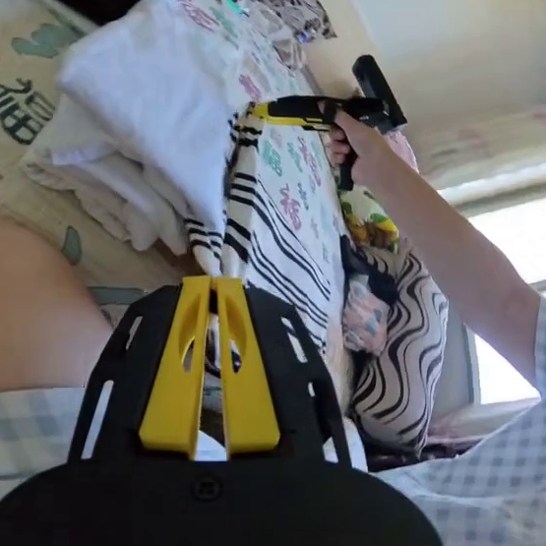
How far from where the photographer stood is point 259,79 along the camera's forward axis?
769 millimetres

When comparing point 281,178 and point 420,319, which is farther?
point 420,319

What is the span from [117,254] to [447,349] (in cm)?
151.2

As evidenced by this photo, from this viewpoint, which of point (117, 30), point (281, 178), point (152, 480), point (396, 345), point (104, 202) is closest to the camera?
point (152, 480)

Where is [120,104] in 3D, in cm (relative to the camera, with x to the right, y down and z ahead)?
(-9.4, -11.1, 14.0)

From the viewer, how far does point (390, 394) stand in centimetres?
81.5

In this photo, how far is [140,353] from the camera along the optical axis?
7.6 centimetres

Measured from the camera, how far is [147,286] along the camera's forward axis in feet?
0.875

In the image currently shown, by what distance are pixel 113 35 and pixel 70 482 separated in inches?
9.39

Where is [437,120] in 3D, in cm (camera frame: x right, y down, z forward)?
(144.2, -124.0, 194.3)

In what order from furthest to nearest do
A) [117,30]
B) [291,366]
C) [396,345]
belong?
[396,345] > [117,30] > [291,366]

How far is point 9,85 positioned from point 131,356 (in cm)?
31.7

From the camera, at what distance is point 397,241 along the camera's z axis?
152.5cm

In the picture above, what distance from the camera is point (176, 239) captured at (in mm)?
251

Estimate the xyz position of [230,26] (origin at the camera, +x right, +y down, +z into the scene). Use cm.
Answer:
(-9.9, -85.9, 72.6)

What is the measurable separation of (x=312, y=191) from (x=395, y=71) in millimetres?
1711

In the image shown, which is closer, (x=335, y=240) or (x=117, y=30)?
(x=117, y=30)

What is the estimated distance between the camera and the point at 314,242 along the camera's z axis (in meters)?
0.784

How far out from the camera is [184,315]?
96mm

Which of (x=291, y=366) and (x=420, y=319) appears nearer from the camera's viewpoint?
(x=291, y=366)

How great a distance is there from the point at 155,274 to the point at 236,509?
26.9 centimetres

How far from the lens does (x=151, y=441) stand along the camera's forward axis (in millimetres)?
56

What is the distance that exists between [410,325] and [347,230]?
1.898 ft
